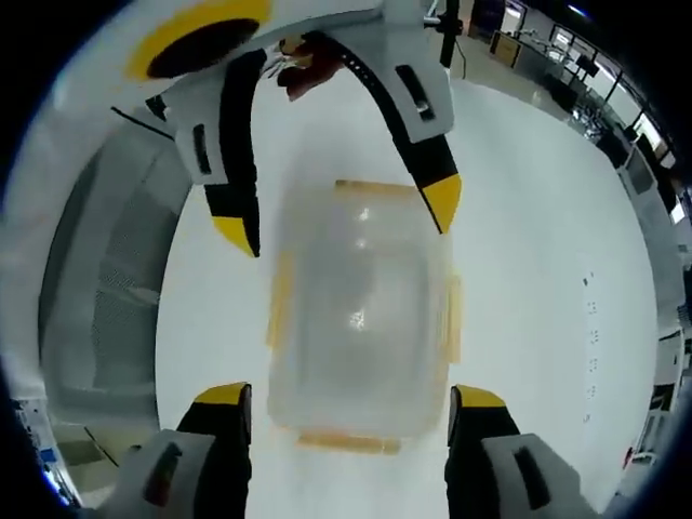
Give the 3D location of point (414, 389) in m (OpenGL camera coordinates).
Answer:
(0.060, -0.102, -0.181)

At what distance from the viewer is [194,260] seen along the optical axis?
23.1cm

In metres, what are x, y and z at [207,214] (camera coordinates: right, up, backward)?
(-0.183, 0.081, -0.248)

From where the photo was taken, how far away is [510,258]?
209 mm

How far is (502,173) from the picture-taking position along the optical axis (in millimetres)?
244

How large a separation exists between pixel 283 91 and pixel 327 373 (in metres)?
0.488

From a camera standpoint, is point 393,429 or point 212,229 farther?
point 212,229

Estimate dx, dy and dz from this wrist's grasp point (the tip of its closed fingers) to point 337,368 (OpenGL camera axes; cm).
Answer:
(-2.0, -2.6, -6.3)

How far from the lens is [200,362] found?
0.643ft

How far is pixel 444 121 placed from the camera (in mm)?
70

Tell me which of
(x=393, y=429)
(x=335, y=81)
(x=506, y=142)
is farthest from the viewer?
(x=335, y=81)

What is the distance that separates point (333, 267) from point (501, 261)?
0.182 m

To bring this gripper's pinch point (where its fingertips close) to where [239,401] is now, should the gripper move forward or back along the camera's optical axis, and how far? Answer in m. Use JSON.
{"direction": "back", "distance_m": 0.052}

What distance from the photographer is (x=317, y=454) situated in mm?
167

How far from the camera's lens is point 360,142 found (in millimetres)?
265

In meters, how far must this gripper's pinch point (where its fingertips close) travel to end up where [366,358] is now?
0.067

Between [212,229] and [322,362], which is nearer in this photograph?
[322,362]

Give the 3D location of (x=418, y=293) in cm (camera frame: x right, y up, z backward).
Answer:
(6.6, -1.6, -20.6)

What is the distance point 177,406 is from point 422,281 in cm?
31.1

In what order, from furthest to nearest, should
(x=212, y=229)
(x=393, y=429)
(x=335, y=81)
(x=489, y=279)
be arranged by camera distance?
(x=335, y=81) > (x=212, y=229) > (x=489, y=279) > (x=393, y=429)

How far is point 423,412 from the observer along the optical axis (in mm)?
174

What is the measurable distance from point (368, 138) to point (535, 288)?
283 millimetres

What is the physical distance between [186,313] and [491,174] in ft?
1.389

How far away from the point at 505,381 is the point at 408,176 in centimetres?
25.2

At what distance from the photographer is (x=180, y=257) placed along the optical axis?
0.233 metres

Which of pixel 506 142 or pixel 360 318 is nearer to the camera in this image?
pixel 360 318

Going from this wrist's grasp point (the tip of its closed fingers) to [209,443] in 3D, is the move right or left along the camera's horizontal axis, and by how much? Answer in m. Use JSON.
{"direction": "left", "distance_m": 0.053}
